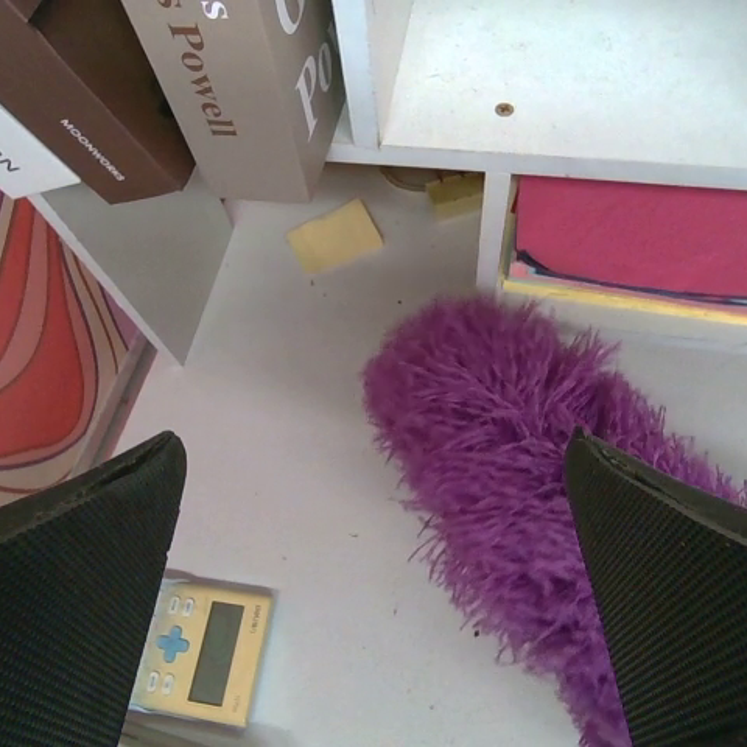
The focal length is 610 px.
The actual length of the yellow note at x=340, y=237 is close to 0.07 m.
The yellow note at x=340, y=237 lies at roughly 0.55 m from the camera.
